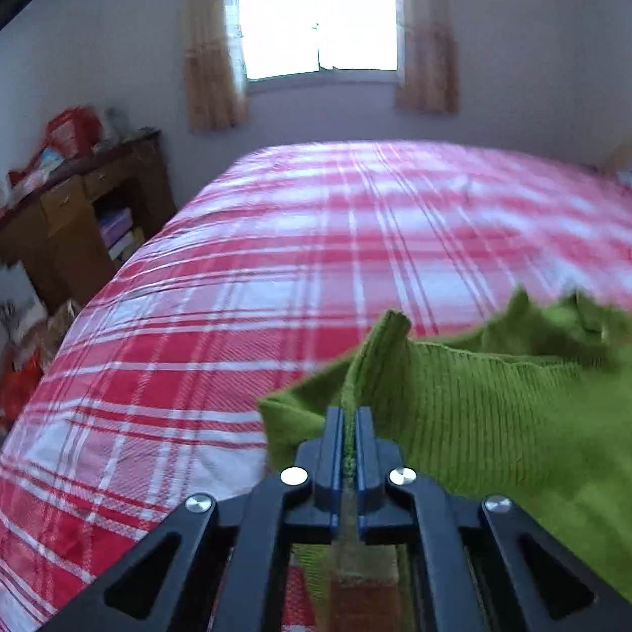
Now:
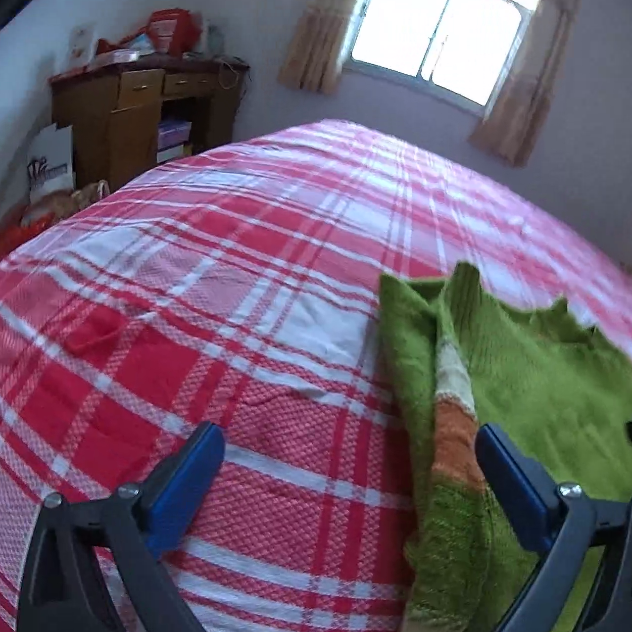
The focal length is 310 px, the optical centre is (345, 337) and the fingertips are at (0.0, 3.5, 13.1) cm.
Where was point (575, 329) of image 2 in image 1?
[546, 325]
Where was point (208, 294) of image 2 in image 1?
[126, 478]
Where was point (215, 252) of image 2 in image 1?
[124, 426]
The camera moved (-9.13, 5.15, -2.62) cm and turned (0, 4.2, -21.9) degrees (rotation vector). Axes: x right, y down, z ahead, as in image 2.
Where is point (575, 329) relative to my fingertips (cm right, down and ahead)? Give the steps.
In image 1: (546, 325)
Lens distortion: too large to triangulate
Estimated depth ≈ 23.2 cm
Right of the camera ≈ 21.6 cm
Down from the camera ≈ -0.7 cm
Offset = (right, down, depth) - fingertips = (21.6, -0.7, 23.2) - (0.0, 3.5, 13.1) = (21.6, -4.2, 10.1) cm
Between the fingers? no
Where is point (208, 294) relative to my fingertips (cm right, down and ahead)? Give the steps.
In image 1: (126, 478)
Lens distortion: too large to triangulate
Estimated depth ≈ 15.3 cm
Right of the camera ≈ -7.3 cm
Down from the camera ≈ -2.3 cm
Offset = (right, down, depth) - fingertips = (-7.3, -2.3, 15.3) - (0.0, 3.5, 13.1) = (-7.3, -5.8, 2.2) cm
Between the fingers? no
